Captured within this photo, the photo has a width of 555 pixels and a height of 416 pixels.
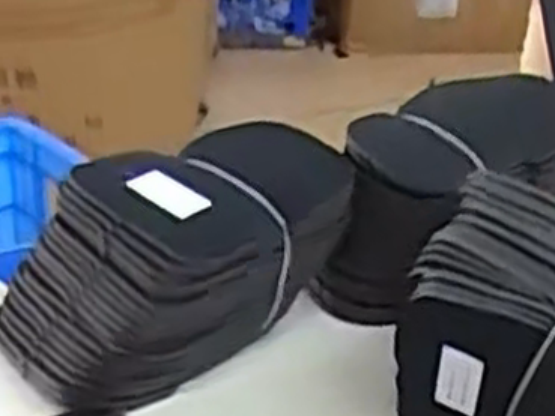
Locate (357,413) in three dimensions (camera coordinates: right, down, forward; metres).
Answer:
(0.040, 0.103, 0.568)

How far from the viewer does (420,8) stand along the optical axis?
2893mm

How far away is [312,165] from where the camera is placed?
625 millimetres

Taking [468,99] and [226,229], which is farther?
[468,99]

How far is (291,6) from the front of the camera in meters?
2.847

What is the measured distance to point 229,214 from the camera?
55.0 centimetres

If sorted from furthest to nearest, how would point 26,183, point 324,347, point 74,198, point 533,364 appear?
point 26,183 → point 324,347 → point 74,198 → point 533,364

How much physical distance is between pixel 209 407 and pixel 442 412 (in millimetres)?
116

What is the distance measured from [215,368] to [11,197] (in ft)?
2.036

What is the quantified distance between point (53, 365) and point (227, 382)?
91 millimetres

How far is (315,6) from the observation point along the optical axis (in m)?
2.913

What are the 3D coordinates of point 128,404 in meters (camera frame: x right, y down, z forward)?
(-0.071, 0.095, 0.551)

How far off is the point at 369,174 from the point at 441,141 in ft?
0.141

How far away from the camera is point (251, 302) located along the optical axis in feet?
1.788

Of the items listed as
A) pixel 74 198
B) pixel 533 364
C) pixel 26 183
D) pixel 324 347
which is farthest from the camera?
pixel 26 183

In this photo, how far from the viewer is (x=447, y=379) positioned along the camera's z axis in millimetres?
523

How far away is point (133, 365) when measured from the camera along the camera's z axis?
52.9 cm

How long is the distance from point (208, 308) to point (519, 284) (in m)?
0.142

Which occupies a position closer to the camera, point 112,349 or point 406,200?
point 112,349

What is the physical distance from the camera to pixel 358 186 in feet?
2.039

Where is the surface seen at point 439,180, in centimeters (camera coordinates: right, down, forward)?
(8.8, -1.5, 61.7)

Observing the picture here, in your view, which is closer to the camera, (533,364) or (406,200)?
(533,364)

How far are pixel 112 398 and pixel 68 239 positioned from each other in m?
0.079
